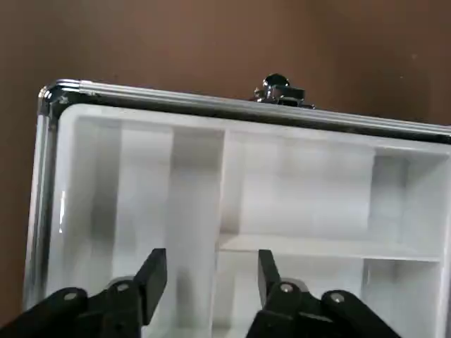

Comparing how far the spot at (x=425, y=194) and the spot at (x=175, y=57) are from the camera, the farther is the spot at (x=175, y=57).
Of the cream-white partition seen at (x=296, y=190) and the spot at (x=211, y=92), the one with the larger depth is the spot at (x=211, y=92).
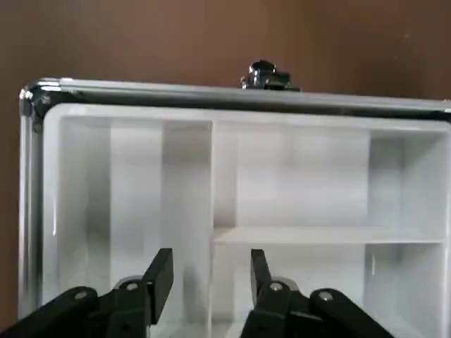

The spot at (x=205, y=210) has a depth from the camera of 185 millimeters.
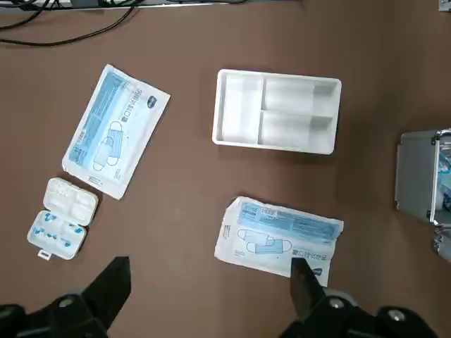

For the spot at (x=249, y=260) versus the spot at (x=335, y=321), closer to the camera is the spot at (x=335, y=321).
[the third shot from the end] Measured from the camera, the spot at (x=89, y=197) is 162 millimeters away.
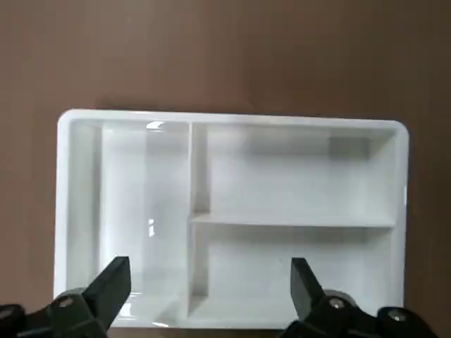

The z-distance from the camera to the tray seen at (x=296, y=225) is 210 millimeters.
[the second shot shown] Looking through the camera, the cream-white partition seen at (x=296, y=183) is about 187 millimeters away.
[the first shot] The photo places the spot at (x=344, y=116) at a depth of 151 millimeters.
